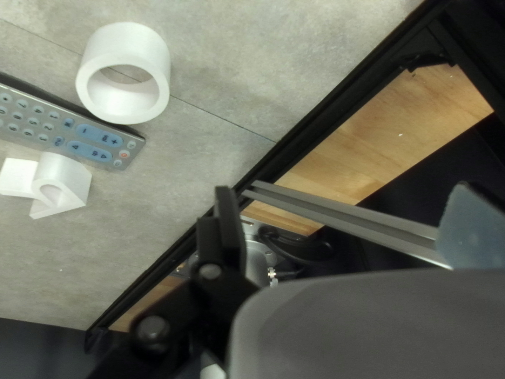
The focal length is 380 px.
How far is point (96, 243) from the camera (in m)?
0.512
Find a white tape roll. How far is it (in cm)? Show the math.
Pixel: (123, 44)
Edges: (120, 123), (125, 22)
Size in the image = √((125 - 120)² + (123 - 22)²) = 101 px
True size ≈ 7.2 cm
Distance from the camera = focal length · true size / size in the image = 380 · 7.2 / 101 = 27.1 cm
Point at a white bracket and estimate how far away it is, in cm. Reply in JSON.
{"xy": [51, 180], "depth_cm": 34.5}
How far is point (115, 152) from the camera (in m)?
0.347
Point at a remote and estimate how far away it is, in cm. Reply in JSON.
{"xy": [51, 125], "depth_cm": 31.5}
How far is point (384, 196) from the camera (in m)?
0.432
